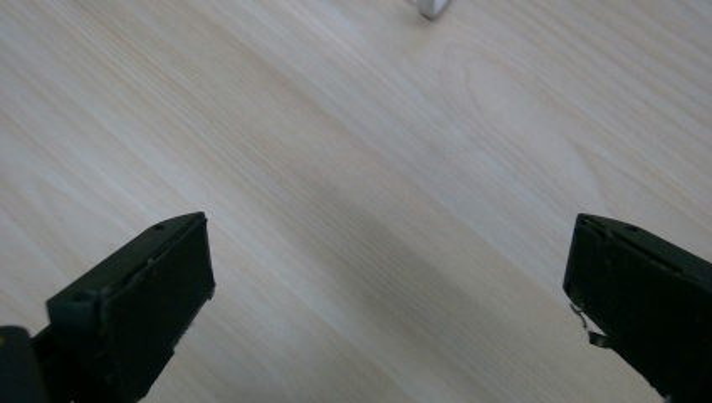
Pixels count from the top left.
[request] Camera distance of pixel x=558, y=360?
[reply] Around 17.4 centimeters
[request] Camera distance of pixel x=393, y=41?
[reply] Around 19.3 centimeters
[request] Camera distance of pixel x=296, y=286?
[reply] Around 17.8 centimeters
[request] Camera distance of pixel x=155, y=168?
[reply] Around 18.5 centimeters
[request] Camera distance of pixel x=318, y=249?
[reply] Around 18.0 centimeters
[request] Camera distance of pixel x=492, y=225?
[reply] Around 18.1 centimeters
